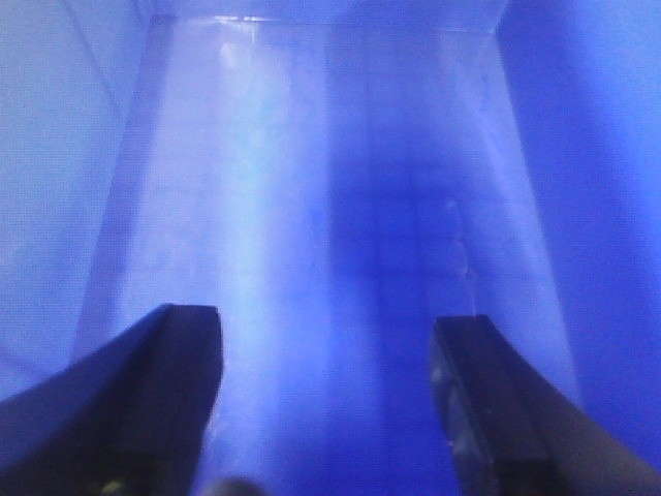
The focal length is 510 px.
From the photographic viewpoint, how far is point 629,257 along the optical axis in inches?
10.60

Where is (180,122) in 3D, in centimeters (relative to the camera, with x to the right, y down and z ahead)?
(-10.4, -7.7, 38.9)

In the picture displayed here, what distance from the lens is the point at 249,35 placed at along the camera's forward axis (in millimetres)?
436

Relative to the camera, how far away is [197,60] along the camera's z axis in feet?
1.377

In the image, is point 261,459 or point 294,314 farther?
point 294,314

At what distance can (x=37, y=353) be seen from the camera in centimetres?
27.1

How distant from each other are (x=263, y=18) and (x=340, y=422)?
1.086 feet

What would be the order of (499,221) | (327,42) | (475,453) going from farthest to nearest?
(327,42) → (499,221) → (475,453)

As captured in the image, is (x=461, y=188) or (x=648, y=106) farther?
(x=461, y=188)

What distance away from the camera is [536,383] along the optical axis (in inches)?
3.37

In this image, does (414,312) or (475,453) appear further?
(414,312)

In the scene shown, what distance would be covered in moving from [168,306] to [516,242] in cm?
30.2

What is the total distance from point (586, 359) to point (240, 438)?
0.206 metres

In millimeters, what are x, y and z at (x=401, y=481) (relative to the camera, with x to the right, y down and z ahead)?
(46, 141, 282)

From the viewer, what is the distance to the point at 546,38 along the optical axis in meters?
0.366

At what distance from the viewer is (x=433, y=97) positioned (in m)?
0.417

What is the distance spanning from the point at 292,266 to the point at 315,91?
15.5 cm

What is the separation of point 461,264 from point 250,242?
14.3 cm

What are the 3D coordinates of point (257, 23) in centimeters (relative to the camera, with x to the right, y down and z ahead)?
(-5.2, -17.3, 44.3)

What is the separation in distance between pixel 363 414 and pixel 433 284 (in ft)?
0.314

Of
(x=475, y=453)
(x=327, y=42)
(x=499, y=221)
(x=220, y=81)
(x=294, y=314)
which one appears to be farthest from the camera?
(x=327, y=42)

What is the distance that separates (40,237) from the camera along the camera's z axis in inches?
10.69

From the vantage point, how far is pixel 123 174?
36.4 centimetres
